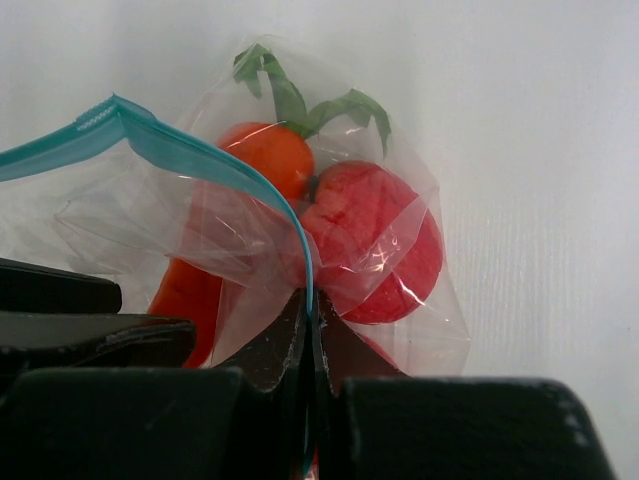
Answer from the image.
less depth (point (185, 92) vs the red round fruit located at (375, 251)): red round fruit located at (375, 251)
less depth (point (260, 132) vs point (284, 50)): point (260, 132)
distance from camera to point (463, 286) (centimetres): 21
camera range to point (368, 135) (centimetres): 20
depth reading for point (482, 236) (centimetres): 21
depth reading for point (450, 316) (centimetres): 21
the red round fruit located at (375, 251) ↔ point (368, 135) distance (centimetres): 8
